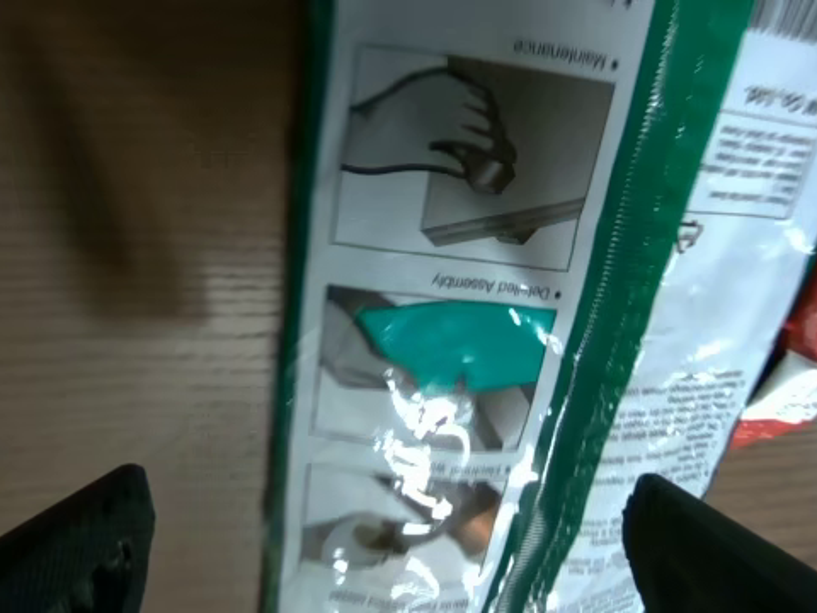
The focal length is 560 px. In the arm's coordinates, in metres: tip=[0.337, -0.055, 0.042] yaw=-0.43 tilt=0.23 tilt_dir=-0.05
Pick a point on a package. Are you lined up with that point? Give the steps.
Package: pixel (508, 120)
Spot straight below the gripper: (361, 396)
Gap right in the picture ≈ 0.029 m
Gap up in the picture ≈ 0.061 m
Picture right, in the arm's axes = (cos(yaw), sin(yaw)) = (cos(-0.43), sin(-0.43)) = (0.909, -0.417)
Picture up, in the arm's axes = (-sin(yaw), cos(yaw)) = (0.417, 0.909)
Move = gap right × picture right + gap up × picture up = 0.029 × (0.909, -0.417) + 0.061 × (0.417, 0.909) = (0.052, 0.043) m
New position = tip + move = (0.337, -0.055) + (0.052, 0.043) = (0.389, -0.012) m
Length of the move = √(0.052² + 0.043²) = 0.067 m
Lined up (within 0.02 m)? 0.067 ≥ 0.02, so no
